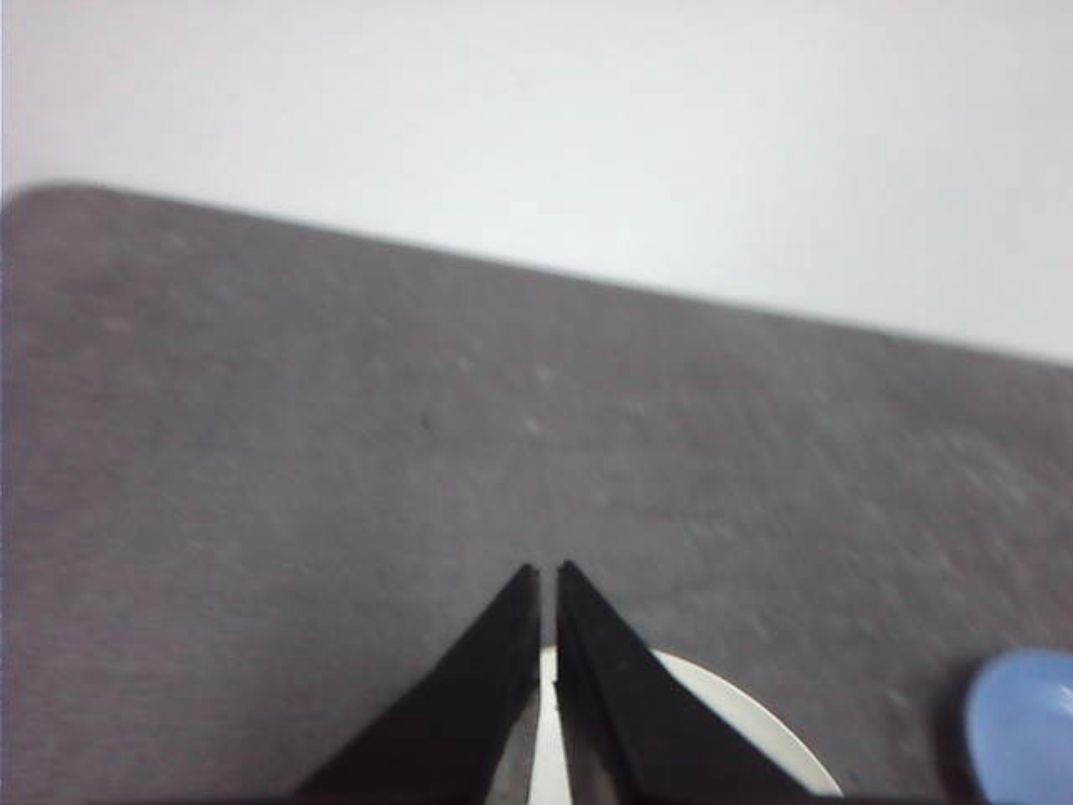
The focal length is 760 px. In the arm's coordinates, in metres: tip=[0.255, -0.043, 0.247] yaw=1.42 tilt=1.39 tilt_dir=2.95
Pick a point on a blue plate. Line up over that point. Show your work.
Blue plate: pixel (1025, 723)
Spot straight below the gripper: below the image
Gap right in the image ≈ 0.326 m
Gap up in the image ≈ 0.185 m
Image right, in the arm's axes = (cos(yaw), sin(yaw)) = (cos(1.42), sin(1.42)) = (0.150, 0.989)
Image up, in the arm's axes = (-sin(yaw), cos(yaw)) = (-0.989, 0.150)
Move = gap right × image right + gap up × image up = 0.326 × (0.150, 0.989) + 0.185 × (-0.989, 0.150) = (-0.134, 0.350) m
New position = tip + move = (0.255, -0.043) + (-0.134, 0.350) = (0.121, 0.307) m
Length of the move = √((-0.134)² + 0.350²) = 0.375 m
Lined up before moving (within 0.02 m)? 0.375 ≥ 0.02, so no
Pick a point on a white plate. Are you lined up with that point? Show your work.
White plate: pixel (750, 718)
Spot straight below the gripper: below the image
Gap right in the image ≈ 0.152 m
Gap up in the image ≈ 0.154 m
Image right, in the arm's axes = (cos(yaw), sin(yaw)) = (cos(1.42), sin(1.42)) = (0.150, 0.989)
Image up, in the arm's axes = (-sin(yaw), cos(yaw)) = (-0.989, 0.150)
Move = gap right × image right + gap up × image up = 0.152 × (0.150, 0.989) + 0.154 × (-0.989, 0.150) = (-0.130, 0.173) m
New position = tip + move = (0.255, -0.043) + (-0.130, 0.173) = (0.125, 0.130) m
Length of the move = √((-0.130)² + 0.173²) = 0.216 m
Lined up (within 0.02 m)? 0.216 ≥ 0.02, so no
